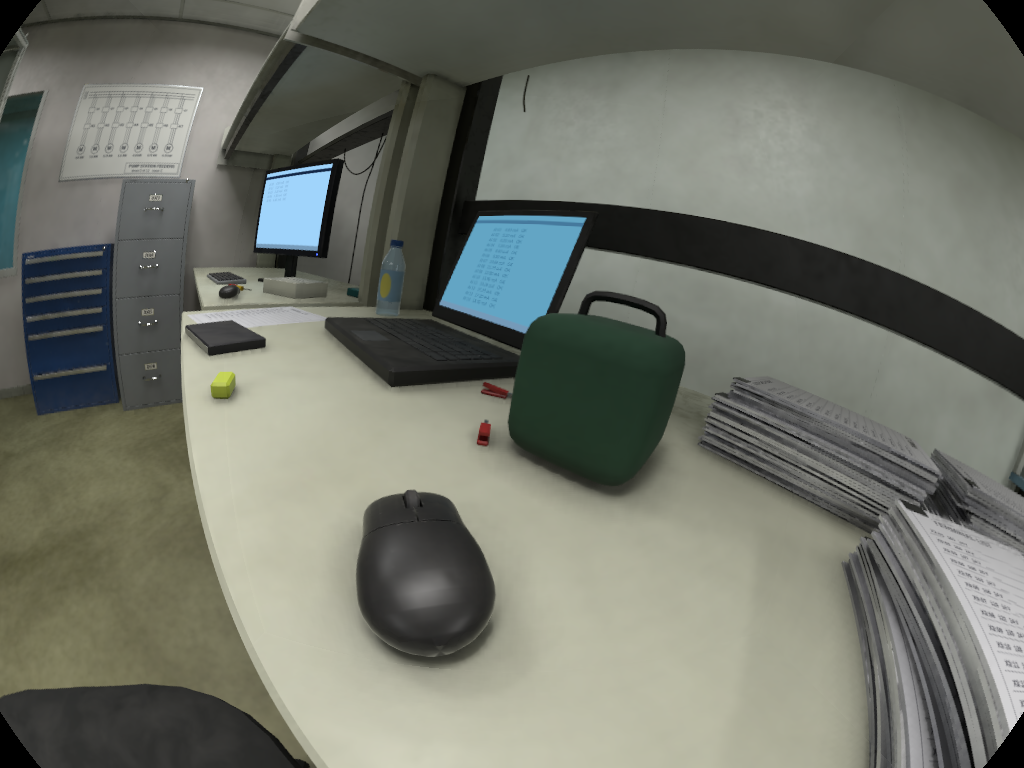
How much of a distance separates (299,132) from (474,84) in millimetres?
1405

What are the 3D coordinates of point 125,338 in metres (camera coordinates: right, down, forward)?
(-2.160, -0.254, 1.214)

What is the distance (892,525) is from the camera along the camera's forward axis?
0.154 m

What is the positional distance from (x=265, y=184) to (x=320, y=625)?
6.101ft

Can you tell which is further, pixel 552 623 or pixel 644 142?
pixel 644 142

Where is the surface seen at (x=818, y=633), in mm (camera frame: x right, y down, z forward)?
(195, 159, 135)

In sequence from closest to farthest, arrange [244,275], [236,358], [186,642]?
[236,358] → [186,642] → [244,275]

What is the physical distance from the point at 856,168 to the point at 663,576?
1.787m

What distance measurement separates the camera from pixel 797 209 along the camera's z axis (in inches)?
41.92

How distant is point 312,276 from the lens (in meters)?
1.850

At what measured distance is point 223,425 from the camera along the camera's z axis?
0.252 meters

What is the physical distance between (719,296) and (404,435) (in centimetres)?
148.7

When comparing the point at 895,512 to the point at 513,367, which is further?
the point at 513,367

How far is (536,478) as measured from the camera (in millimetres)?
292

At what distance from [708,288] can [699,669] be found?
1565mm

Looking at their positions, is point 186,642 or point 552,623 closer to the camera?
point 552,623

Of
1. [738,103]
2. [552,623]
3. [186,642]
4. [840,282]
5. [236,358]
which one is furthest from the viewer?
[738,103]

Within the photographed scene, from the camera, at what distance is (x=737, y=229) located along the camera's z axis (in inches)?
22.90

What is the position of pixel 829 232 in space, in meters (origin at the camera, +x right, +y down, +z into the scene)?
(1.281, -0.611, 0.994)

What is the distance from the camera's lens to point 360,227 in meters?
2.809

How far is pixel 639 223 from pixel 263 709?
1.405 meters

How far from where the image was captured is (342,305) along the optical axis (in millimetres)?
1037

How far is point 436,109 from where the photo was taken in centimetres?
86.8
